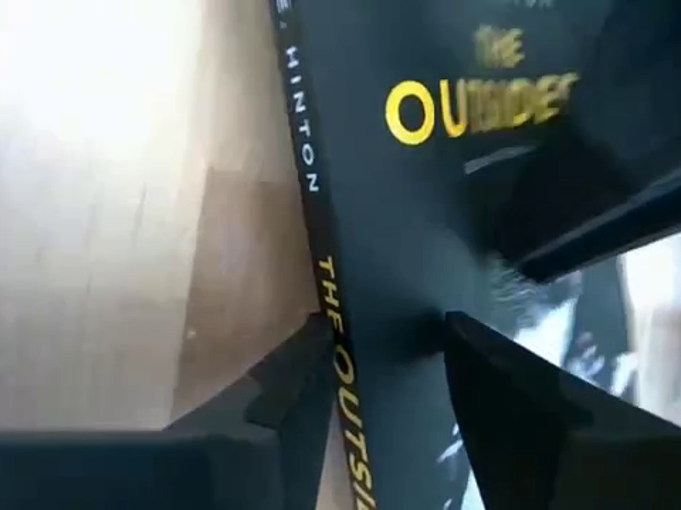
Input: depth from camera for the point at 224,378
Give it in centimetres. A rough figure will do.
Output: Roughly 11 centimetres
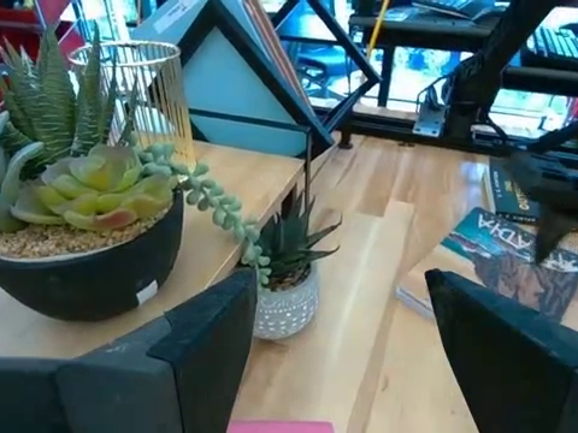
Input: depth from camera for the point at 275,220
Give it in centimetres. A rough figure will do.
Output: Roughly 36 centimetres
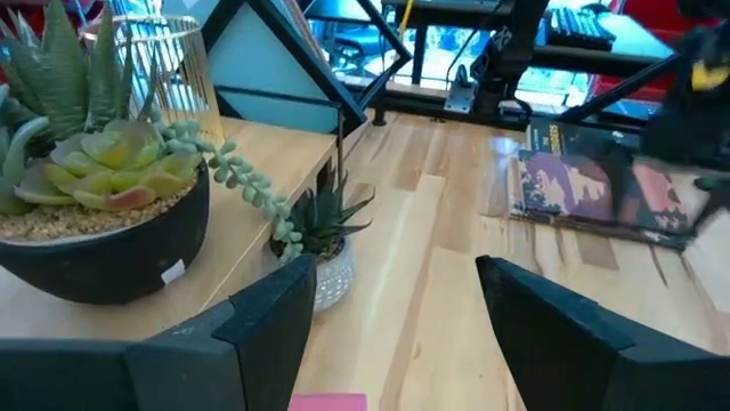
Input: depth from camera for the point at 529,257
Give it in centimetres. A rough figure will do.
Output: Roughly 46 centimetres
